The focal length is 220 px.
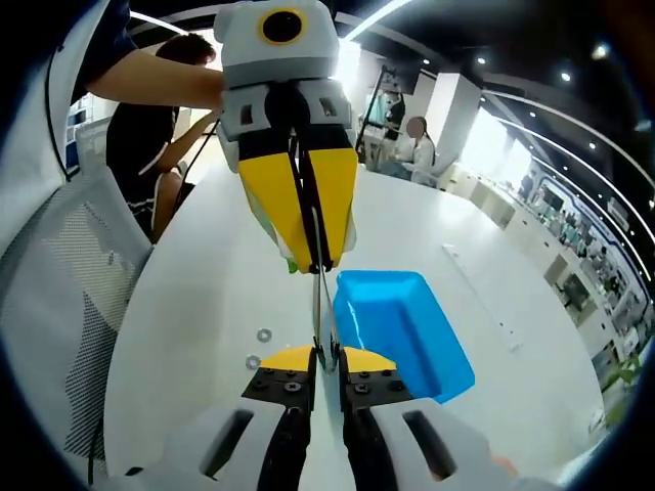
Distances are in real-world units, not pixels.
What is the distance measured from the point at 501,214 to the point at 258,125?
3037 mm

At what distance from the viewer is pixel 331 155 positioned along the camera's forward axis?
3.76 inches

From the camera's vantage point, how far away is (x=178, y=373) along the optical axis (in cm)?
14.8

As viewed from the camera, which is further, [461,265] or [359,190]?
[359,190]

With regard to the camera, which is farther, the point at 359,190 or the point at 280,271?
the point at 359,190

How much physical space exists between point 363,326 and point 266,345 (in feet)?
0.386

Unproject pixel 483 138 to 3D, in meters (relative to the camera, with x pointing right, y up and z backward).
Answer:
(3.226, 2.355, -3.252)

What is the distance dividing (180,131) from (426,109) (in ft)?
15.055

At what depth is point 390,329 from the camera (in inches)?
10.13

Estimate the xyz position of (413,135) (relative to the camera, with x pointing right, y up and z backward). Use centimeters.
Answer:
(91.0, 124.6, -198.5)

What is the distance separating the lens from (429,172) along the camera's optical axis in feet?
6.876

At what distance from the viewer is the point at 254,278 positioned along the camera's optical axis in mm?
273

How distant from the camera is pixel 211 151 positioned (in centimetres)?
259.9

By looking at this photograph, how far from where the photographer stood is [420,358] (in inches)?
9.02

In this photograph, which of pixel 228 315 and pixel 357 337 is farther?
pixel 228 315

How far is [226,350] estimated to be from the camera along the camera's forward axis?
18.8cm

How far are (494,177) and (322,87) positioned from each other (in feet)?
17.529

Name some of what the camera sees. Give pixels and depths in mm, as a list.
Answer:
- blue container (399, 327): 263 mm
